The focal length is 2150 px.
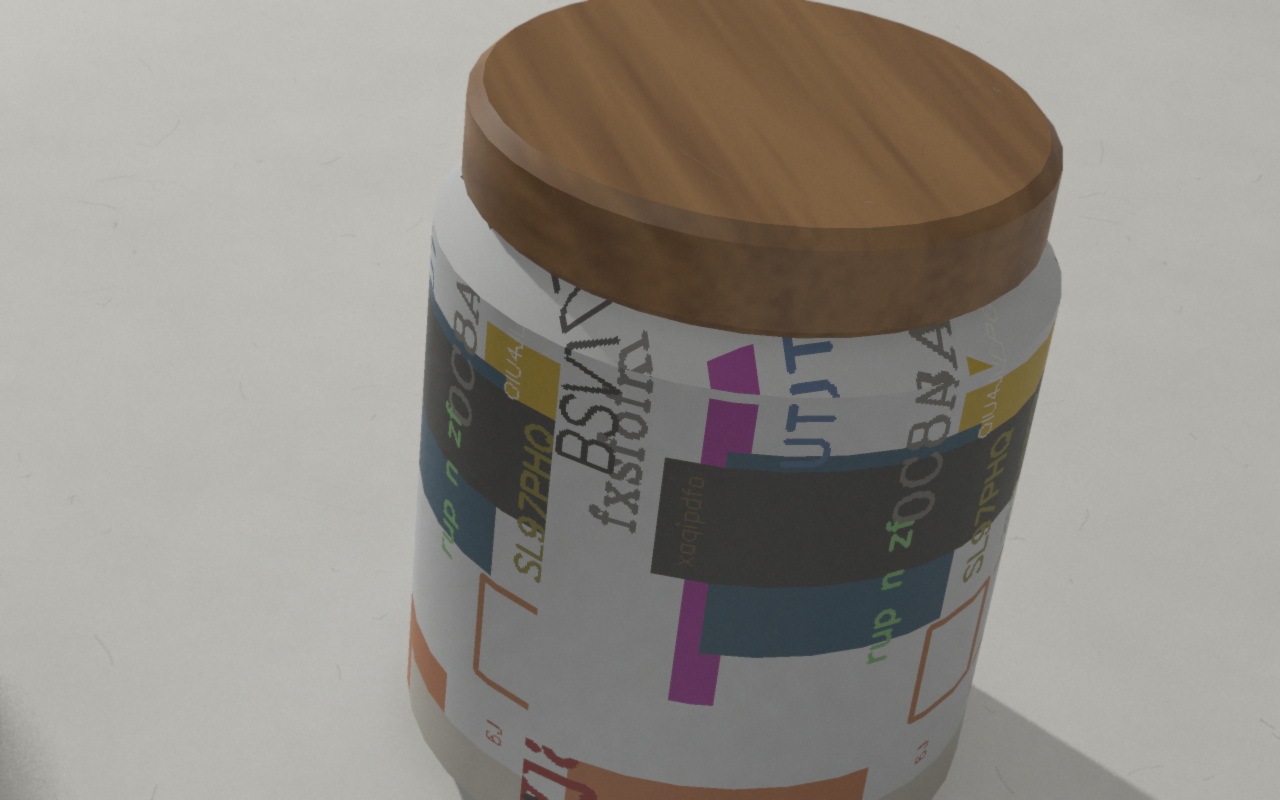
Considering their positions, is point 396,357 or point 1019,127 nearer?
point 1019,127

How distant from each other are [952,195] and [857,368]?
0.024 meters

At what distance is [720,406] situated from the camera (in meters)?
0.257

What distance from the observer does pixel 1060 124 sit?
0.550 meters

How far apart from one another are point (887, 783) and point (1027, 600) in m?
0.080

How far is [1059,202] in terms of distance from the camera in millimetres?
510

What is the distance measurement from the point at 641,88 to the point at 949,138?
4.0 centimetres

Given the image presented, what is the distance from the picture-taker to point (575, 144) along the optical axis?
0.263 meters

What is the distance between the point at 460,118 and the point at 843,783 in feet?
0.862

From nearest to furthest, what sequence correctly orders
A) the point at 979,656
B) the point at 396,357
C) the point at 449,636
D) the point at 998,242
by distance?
the point at 998,242 → the point at 449,636 → the point at 979,656 → the point at 396,357

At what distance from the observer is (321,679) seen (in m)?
0.334

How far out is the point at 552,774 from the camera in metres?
0.293

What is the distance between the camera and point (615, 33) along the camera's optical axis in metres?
0.295

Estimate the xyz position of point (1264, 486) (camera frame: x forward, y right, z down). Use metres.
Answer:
(0.410, 0.119, 0.017)

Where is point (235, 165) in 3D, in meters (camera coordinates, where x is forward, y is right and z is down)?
(0.483, -0.091, -0.053)

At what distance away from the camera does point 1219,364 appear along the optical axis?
45.0 centimetres

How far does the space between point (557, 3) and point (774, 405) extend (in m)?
0.349

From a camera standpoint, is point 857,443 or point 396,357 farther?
point 396,357

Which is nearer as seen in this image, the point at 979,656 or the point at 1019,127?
the point at 1019,127

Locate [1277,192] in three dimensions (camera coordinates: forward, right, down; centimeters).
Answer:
(52.7, 15.6, -5.1)

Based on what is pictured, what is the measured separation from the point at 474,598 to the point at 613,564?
0.027 meters

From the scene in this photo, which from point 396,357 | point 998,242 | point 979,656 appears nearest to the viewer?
point 998,242

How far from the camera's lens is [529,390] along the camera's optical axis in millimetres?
267
